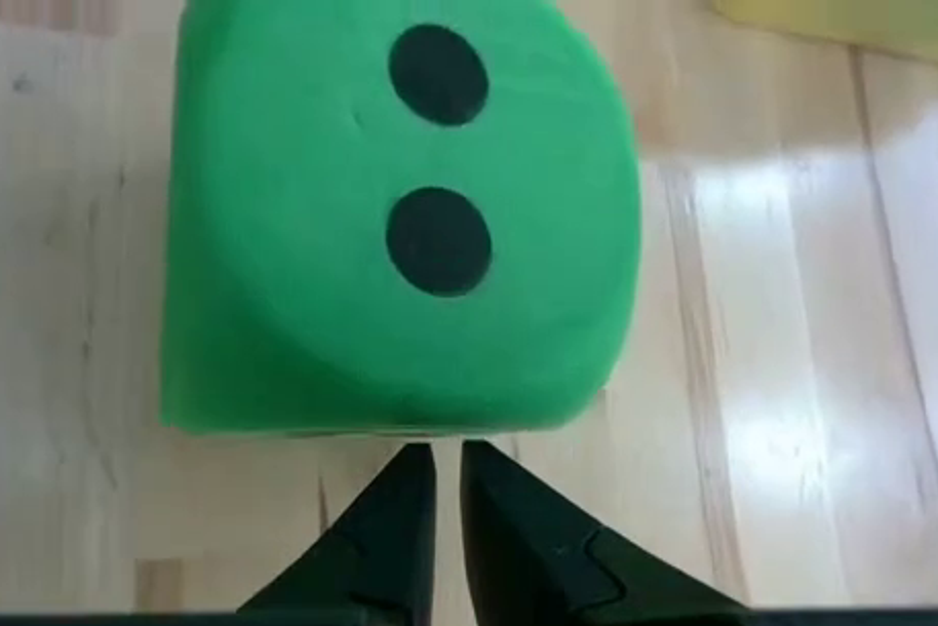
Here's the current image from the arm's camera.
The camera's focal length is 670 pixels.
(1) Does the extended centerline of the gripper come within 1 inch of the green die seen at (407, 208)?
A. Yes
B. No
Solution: B
